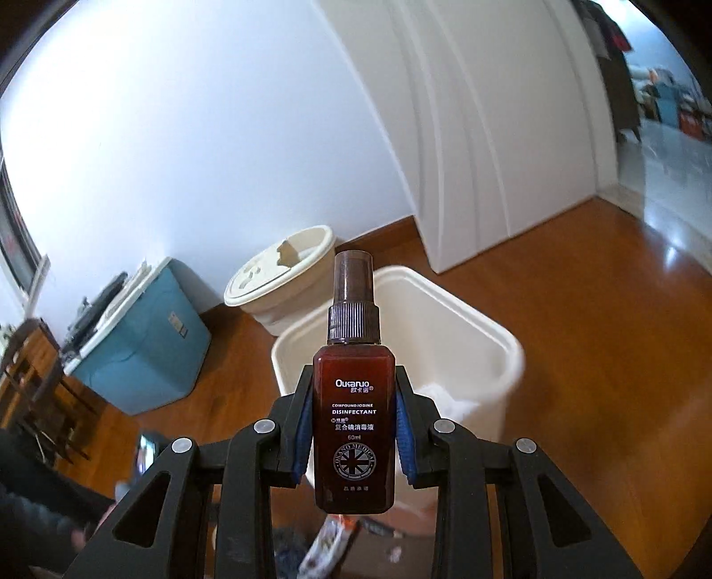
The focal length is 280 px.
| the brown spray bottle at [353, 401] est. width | 31 millimetres |
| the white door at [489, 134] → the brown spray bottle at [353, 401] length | 748 millimetres |
